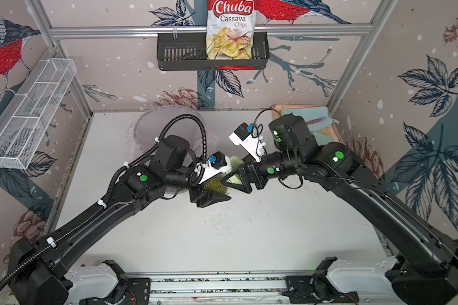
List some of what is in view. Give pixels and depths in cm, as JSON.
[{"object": "aluminium base rail", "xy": [237, 291], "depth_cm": 75.4}, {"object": "Chuba cassava chips bag", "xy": [231, 11], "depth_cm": 86.0}, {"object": "white wire mesh shelf", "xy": [53, 79], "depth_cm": 92.9}]
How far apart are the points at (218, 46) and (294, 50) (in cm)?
36.3
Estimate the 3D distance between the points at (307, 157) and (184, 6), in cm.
71.5
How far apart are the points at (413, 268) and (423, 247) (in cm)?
4.5
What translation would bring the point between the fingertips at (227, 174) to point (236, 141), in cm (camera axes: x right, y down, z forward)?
1.6, -8.8, -5.8
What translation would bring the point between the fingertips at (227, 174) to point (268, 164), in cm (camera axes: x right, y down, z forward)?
8.1, -3.8, -9.0
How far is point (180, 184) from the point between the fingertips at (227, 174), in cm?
13.1
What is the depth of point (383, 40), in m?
0.948
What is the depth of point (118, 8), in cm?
92.8
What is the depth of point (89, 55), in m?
1.051
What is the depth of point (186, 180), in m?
0.606
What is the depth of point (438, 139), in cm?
72.4
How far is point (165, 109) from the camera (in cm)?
88.8
